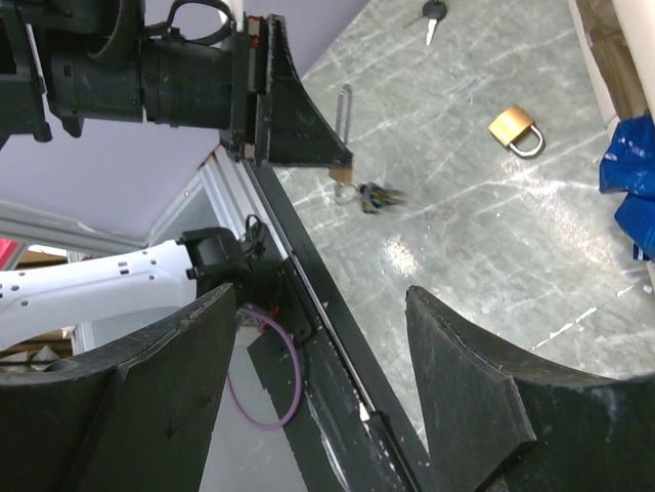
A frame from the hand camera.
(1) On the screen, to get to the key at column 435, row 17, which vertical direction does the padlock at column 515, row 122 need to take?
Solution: up
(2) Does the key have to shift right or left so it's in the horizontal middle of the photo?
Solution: left
